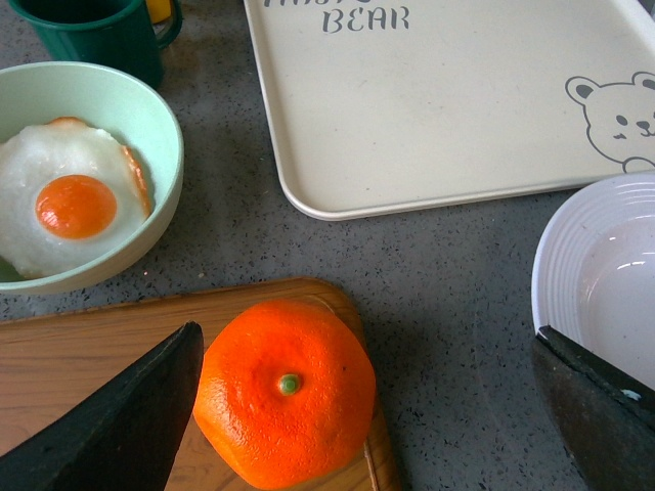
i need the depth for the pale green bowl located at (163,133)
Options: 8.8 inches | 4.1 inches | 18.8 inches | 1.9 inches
8.8 inches
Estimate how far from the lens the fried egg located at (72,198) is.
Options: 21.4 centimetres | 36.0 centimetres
21.4 centimetres
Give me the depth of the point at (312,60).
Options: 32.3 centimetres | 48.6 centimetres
32.3 centimetres
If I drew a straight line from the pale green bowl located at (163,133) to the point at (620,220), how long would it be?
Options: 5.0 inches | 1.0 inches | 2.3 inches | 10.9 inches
10.9 inches
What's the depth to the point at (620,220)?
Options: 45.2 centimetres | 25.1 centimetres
25.1 centimetres
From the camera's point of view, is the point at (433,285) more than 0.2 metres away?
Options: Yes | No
Yes
